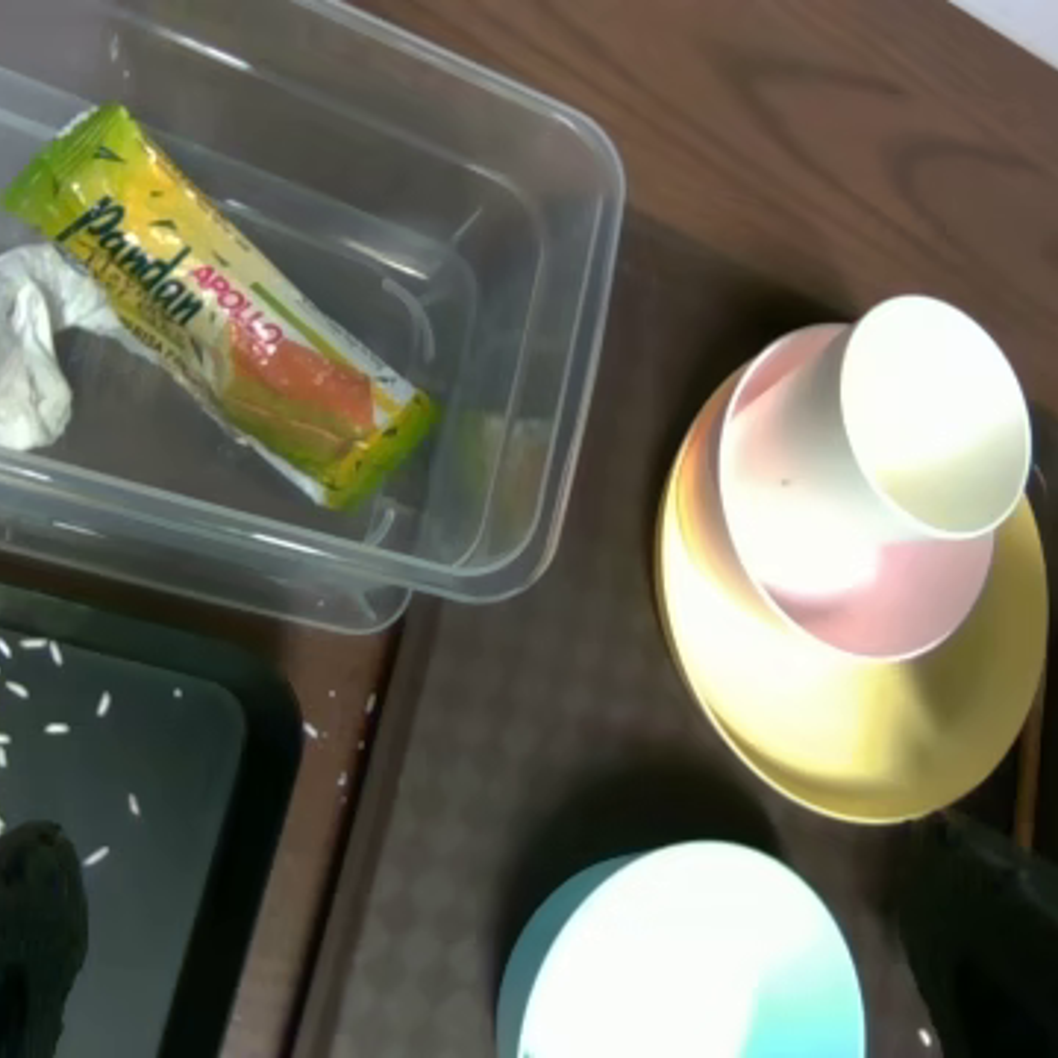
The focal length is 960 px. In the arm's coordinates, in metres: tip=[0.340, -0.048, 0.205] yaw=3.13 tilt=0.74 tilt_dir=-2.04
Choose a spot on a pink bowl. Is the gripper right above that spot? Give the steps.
Pink bowl: pixel (877, 598)
Going straight down, the gripper lands at: (211, 764)
Gap right in the image ~ 0.235 m
Gap up in the image ~ 0.061 m
Image right, in the arm's axes = (cos(yaw), sin(yaw)) = (cos(3.13), sin(3.13)) = (-1.000, 0.012)
Image up, in the arm's axes = (-sin(yaw), cos(yaw)) = (-0.012, -1.000)
Move = gap right * image right + gap up * image up = 0.235 * (-1.000, 0.012) + 0.061 * (-0.012, -1.000) = (-0.236, -0.058) m
Target = tip + move = (0.340, -0.048) + (-0.236, -0.058) = (0.104, -0.106) m
Length of the move = sqrt((-0.236)**2 + (-0.058)**2) = 0.243 m
Lined up (within 0.02 m)? 0.243 >= 0.02, so no
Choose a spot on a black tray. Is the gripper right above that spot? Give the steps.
Black tray: pixel (192, 747)
Going straight down, the gripper lands at: (211, 764)
Gap right in the image ~ -0.005 m
Gap up in the image ~ 0.005 m
Image right, in the arm's axes = (cos(yaw), sin(yaw)) = (cos(3.13), sin(3.13)) = (-1.000, 0.012)
Image up, in the arm's axes = (-sin(yaw), cos(yaw)) = (-0.012, -1.000)
Move = gap right * image right + gap up * image up = -0.005 * (-1.000, 0.012) + 0.005 * (-0.012, -1.000) = (0.005, -0.005) m
Target = tip + move = (0.340, -0.048) + (0.005, -0.005) = (0.345, -0.053) m
Length of the move = sqrt(0.005**2 + (-0.005)**2) = 0.007 m
Lined up (within 0.02 m)? 0.007 < 0.02, so yes
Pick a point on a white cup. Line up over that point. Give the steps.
White cup: pixel (883, 439)
Going straight down, the gripper lands at: (211, 764)
Gap right in the image ~ 0.187 m
Gap up in the image ~ 0.102 m
Image right, in the arm's axes = (cos(yaw), sin(yaw)) = (cos(3.13), sin(3.13)) = (-1.000, 0.012)
Image up, in the arm's axes = (-sin(yaw), cos(yaw)) = (-0.012, -1.000)
Move = gap right * image right + gap up * image up = 0.187 * (-1.000, 0.012) + 0.102 * (-0.012, -1.000) = (-0.188, -0.100) m
Target = tip + move = (0.340, -0.048) + (-0.188, -0.100) = (0.152, -0.148) m
Length of the move = sqrt((-0.188)**2 + (-0.100)**2) = 0.213 m
Already lined up (within 0.02 m)? 0.213 >= 0.02, so no
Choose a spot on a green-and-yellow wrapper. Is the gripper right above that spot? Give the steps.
Green-and-yellow wrapper: pixel (283, 377)
Going straight down, the gripper lands at: (211, 764)
Gap right in the image ~ 0.013 m
Gap up in the image ~ 0.118 m
Image right, in the arm's axes = (cos(yaw), sin(yaw)) = (cos(3.13), sin(3.13)) = (-1.000, 0.012)
Image up, in the arm's axes = (-sin(yaw), cos(yaw)) = (-0.012, -1.000)
Move = gap right * image right + gap up * image up = 0.013 * (-1.000, 0.012) + 0.118 * (-0.012, -1.000) = (-0.014, -0.118) m
Target = tip + move = (0.340, -0.048) + (-0.014, -0.118) = (0.326, -0.166) m
Length of the move = sqrt((-0.014)**2 + (-0.118)**2) = 0.119 m
Lined up (within 0.02 m)? 0.119 >= 0.02, so no
